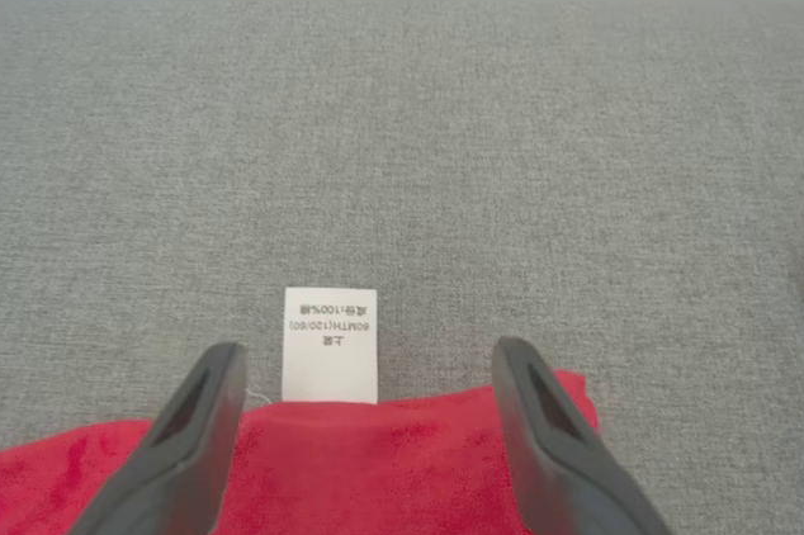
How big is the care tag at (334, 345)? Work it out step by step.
Actual size ≈ 2.7 cm
Opposite edges: (282, 344), (377, 346)
Size in the image = √((377 - 282)² + (346 - 344)²) = 95 px
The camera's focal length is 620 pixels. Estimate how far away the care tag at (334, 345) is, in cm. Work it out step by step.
Distance = focal length × actual size / size in the image = 620 × 2.7 / 95 = 17.6 cm
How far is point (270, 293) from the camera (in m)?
0.185
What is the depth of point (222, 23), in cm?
25.1
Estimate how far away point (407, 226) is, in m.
0.197
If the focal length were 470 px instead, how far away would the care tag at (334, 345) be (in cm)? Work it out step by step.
Distance = focal length × actual size / size in the image = 470 × 2.7 / 95 = 13.4 cm
